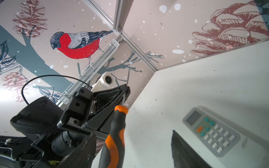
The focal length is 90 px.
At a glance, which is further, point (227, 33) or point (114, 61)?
point (114, 61)

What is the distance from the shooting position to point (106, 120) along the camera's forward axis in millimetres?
150

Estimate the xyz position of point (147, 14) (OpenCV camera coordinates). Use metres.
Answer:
(0.064, -0.314, 0.450)

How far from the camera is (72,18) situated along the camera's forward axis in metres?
0.616

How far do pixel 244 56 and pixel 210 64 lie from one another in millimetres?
80

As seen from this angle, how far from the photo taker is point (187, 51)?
0.456 m

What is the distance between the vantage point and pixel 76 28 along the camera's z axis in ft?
2.047

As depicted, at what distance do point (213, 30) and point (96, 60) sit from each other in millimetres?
591

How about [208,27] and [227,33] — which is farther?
[208,27]

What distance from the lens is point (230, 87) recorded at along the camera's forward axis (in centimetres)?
22.4

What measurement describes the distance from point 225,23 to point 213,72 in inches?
5.74

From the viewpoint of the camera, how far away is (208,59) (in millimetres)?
345

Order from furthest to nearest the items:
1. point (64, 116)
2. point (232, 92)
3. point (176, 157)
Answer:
point (232, 92)
point (64, 116)
point (176, 157)

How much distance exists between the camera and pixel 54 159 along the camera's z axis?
0.622 feet

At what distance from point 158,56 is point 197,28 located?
29.2cm

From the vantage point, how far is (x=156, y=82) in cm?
58.8

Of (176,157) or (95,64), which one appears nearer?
(176,157)

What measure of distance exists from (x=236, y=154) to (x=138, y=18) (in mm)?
577

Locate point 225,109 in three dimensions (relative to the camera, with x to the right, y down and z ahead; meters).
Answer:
(0.195, 0.052, 0.204)

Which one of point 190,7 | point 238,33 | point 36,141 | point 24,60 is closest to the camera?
point 36,141

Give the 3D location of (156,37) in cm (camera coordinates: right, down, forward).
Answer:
(12.3, -24.4, 52.0)

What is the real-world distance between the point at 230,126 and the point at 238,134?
0.029 m

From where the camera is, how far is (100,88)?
0.231 meters
